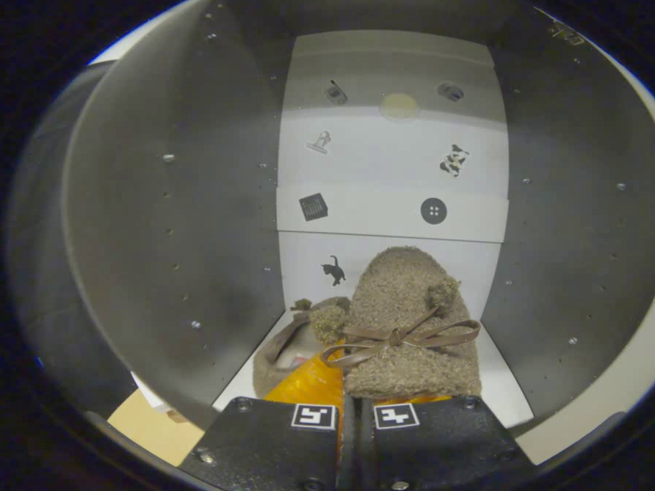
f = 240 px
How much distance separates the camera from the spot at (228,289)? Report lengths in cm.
~23.4 cm

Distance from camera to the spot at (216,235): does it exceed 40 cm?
No

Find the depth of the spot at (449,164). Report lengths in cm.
~27.1 cm

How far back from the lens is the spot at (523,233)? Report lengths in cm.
~23.2 cm

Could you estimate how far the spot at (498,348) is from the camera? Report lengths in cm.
~24.3 cm

